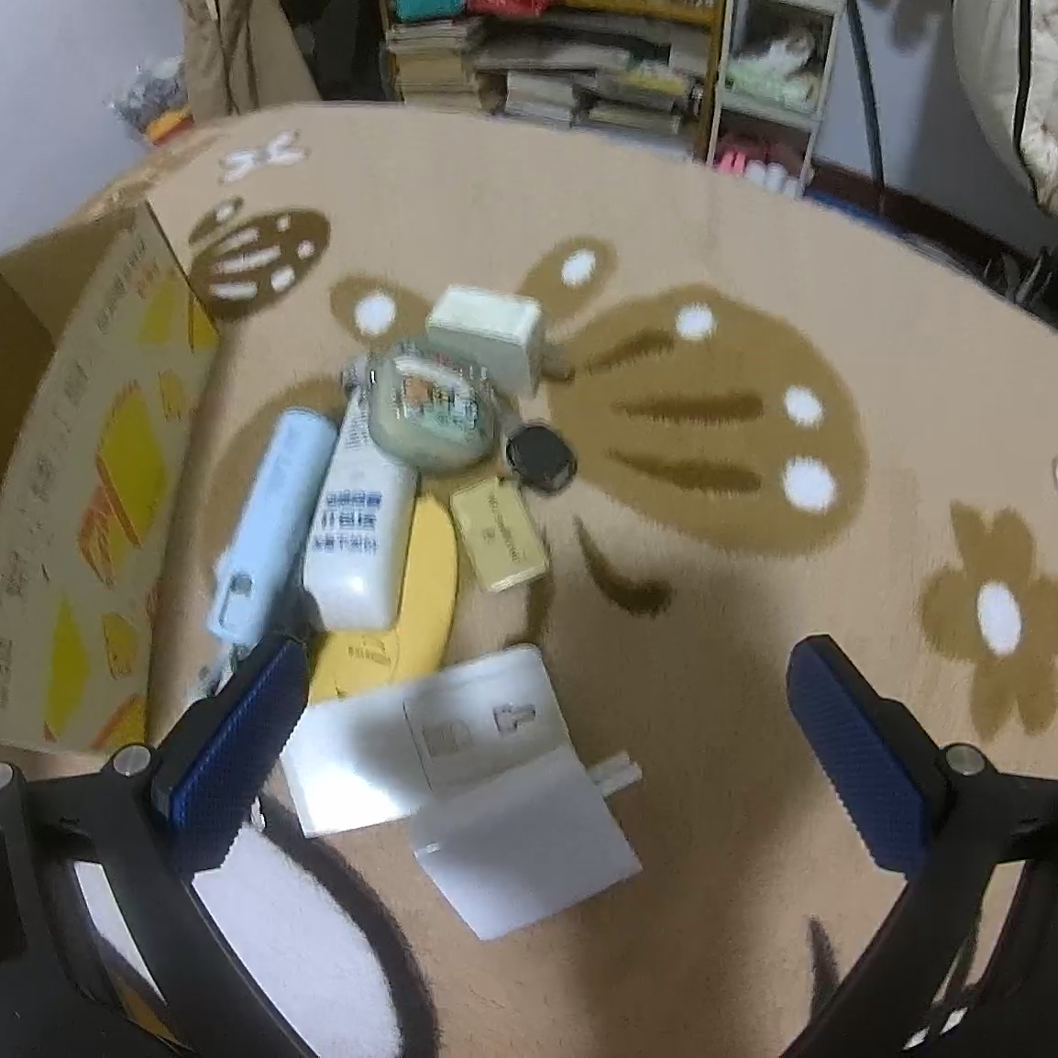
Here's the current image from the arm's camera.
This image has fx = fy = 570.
If I pad the canvas so the pale blue tube ends up centred, which side needs no padding, left or right? Answer: right
Does moving the pale blue tube to the image centre require increasing its x-coordinate? Answer: yes
